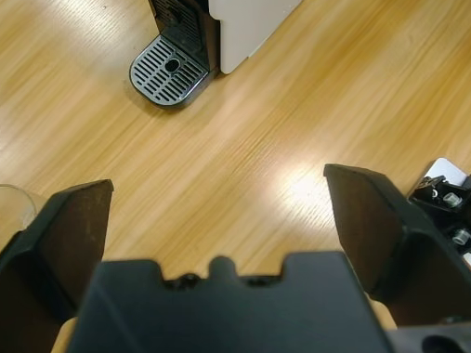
The span of the perforated metal drip grate at <166, 75> from edge to edge is 3.2 in.
The distance between the camera and the perforated metal drip grate at <166, 75> comes out to 13.5 in.
In this image, the depth of the white coffee machine is roughly 9.7 in.
